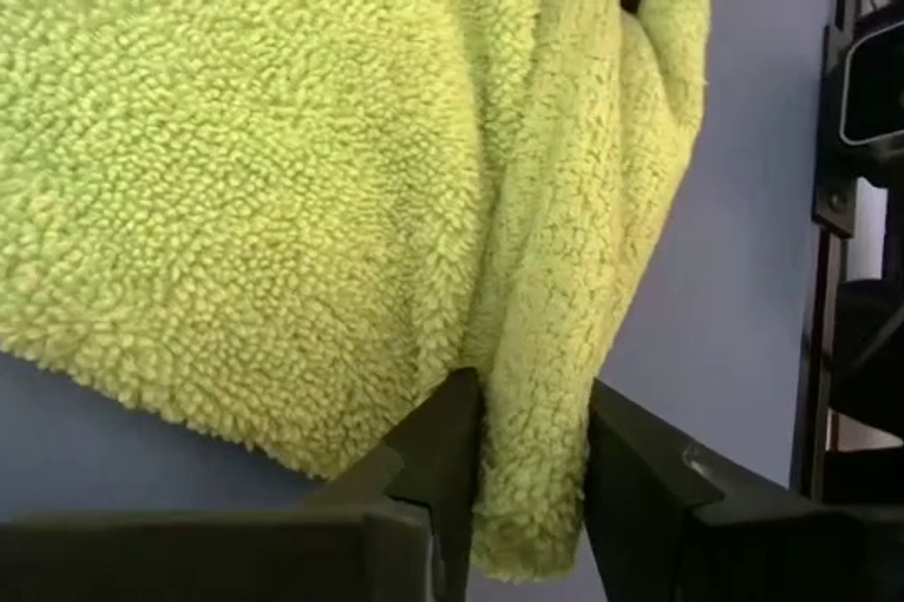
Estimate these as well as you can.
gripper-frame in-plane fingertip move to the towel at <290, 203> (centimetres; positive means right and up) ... [-4.5, 3.8]
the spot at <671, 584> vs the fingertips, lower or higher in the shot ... lower
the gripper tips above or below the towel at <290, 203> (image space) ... below
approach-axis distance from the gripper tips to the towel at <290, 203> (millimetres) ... 9
